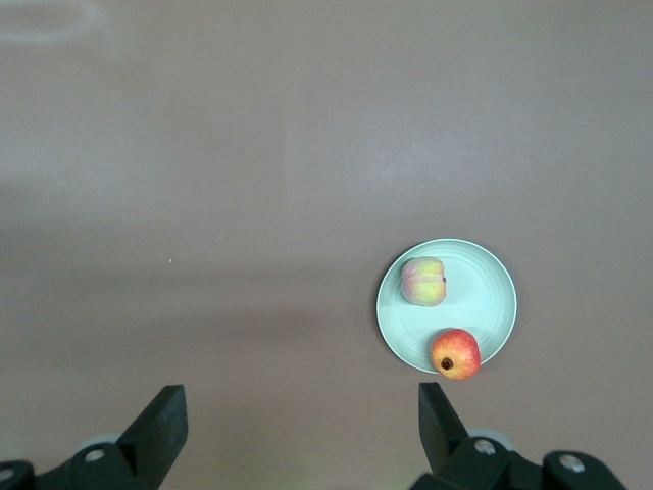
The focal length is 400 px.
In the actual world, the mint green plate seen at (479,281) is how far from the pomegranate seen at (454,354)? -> roughly 12.7 centimetres
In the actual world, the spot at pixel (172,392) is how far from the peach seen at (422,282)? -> roughly 48.1 centimetres
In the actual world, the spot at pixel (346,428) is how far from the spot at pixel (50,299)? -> roughly 57.4 centimetres
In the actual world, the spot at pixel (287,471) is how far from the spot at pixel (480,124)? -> roughly 68.2 centimetres
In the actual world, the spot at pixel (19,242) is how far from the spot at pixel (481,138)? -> roughly 80.6 centimetres
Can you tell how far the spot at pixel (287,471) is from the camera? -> I'd estimate 70.7 centimetres.
